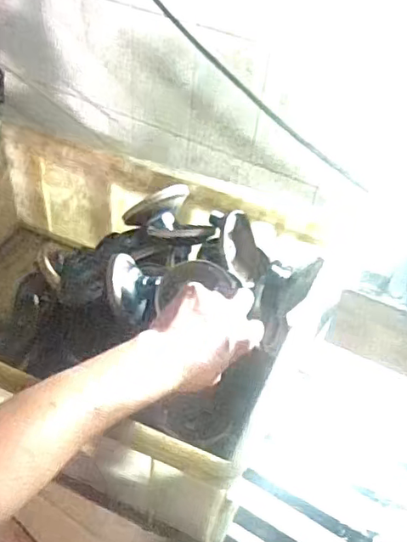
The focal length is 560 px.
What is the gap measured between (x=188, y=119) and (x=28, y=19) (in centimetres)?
72.6

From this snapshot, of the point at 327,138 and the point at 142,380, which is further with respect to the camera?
the point at 327,138

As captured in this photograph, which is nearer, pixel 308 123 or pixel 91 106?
pixel 308 123

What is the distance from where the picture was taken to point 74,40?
1.768 meters

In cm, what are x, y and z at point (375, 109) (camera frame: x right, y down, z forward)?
(39.9, -37.1, 144.9)

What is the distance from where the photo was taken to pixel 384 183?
147.6 centimetres

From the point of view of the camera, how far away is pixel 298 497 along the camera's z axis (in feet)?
1.853

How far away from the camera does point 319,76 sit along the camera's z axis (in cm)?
146.4

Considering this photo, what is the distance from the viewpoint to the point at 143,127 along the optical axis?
5.927 feet

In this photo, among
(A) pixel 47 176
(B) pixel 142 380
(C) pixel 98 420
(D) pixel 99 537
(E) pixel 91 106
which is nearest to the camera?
(C) pixel 98 420

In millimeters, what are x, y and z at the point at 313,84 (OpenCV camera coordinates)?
(257, -441, 1476)

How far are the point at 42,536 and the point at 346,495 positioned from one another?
3.572 ft

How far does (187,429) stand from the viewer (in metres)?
0.522

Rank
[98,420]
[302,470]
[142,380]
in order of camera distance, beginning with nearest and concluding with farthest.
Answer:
[98,420] → [142,380] → [302,470]

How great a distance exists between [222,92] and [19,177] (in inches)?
36.05

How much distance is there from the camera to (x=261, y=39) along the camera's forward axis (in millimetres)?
1444

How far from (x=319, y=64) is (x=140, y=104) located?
56.6 cm

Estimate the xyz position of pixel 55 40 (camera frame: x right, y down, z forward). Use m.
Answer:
(-0.468, -0.708, 1.817)

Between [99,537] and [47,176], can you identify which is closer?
[47,176]

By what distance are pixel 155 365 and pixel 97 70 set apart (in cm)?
156.7

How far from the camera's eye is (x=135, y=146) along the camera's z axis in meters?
1.849

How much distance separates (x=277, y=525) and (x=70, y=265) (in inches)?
14.42

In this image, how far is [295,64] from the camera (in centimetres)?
146.1
